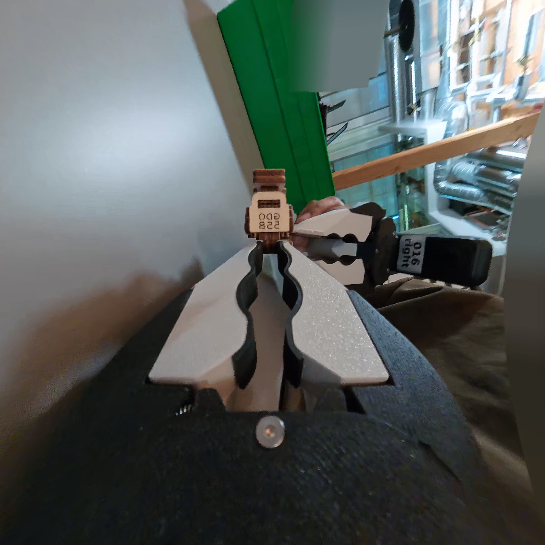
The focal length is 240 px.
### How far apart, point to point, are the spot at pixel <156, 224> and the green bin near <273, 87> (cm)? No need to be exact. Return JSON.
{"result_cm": 32}

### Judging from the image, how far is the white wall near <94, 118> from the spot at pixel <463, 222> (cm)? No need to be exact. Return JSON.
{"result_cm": 449}

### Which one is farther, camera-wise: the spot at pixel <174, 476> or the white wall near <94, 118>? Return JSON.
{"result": "white wall near <94, 118>"}

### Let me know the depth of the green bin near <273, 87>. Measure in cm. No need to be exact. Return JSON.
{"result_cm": 33}

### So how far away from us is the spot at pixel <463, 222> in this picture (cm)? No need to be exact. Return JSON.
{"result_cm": 350}

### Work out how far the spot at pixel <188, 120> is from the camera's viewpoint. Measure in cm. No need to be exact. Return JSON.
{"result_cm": 18}

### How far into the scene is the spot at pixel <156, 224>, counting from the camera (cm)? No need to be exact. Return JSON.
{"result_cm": 12}

